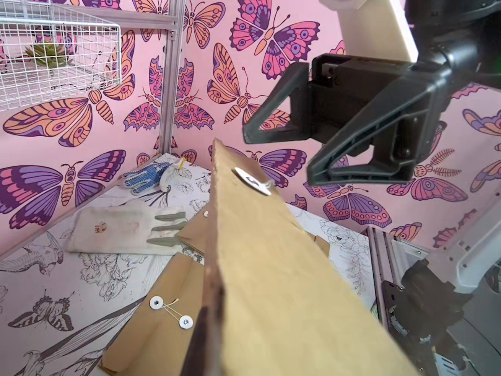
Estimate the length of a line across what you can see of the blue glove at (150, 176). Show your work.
Real span ~ 12.7 cm
Endpoints: (125, 185), (164, 172)
Apparent span = sqrt((164 - 125)**2 + (185 - 172)**2) = 41 px
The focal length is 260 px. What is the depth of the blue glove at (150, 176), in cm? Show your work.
Depth = focal length * real span / apparent span = 260 * 12.7 / 41 = 80.5 cm
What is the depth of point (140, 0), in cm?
65.1
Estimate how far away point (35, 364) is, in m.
0.373
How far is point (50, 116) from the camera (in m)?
0.529
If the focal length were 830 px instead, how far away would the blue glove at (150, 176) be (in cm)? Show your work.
Depth = focal length * real span / apparent span = 830 * 12.7 / 41 = 257.1 cm
